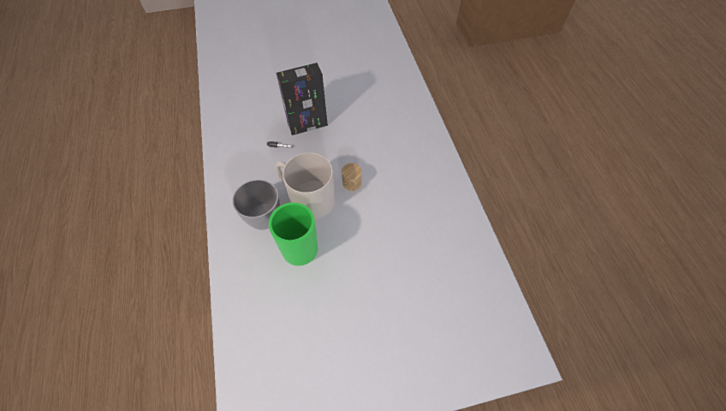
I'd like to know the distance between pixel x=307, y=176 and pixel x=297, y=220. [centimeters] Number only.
11.2
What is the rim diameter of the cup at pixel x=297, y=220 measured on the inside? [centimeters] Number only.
6.2
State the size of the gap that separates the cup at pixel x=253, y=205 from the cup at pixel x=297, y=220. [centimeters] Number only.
2.4
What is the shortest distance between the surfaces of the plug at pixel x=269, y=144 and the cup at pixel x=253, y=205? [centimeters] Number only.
12.6
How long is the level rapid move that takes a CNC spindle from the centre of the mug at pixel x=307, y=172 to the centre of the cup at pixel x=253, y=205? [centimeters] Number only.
9.6
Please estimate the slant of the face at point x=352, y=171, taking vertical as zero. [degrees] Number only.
90
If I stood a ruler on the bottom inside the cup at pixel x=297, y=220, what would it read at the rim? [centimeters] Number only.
9.2
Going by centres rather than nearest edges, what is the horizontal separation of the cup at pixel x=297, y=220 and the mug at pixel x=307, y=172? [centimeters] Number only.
10.1
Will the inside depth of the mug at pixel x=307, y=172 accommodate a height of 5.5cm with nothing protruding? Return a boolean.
true
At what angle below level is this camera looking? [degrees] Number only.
59
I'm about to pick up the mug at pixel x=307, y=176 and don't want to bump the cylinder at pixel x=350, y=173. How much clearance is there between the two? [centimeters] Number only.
2.3
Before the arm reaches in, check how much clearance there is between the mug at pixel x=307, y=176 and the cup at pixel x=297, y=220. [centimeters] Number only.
2.4
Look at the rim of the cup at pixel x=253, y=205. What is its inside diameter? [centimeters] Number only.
7.3
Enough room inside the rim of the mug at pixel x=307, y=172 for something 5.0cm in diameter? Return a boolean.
true
